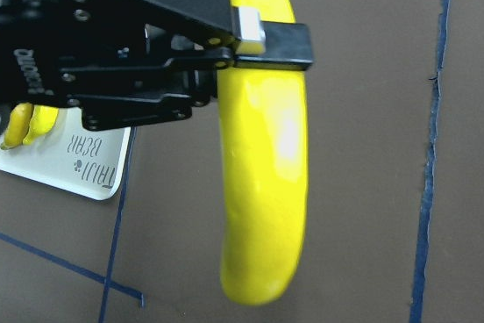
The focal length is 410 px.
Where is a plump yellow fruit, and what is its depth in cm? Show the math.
Location: (44, 118)
Edge pixels: (28, 122), (50, 129)
Apparent span = √((50 - 28)² + (129 - 122)²) = 23 px
Physical span ≈ 3.7 cm
Depth = focal length · physical span / apparent span = 410 · 3.7 / 23 = 66.0 cm
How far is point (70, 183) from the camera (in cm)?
62.8
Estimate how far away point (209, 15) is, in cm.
14.8
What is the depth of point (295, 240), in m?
0.18
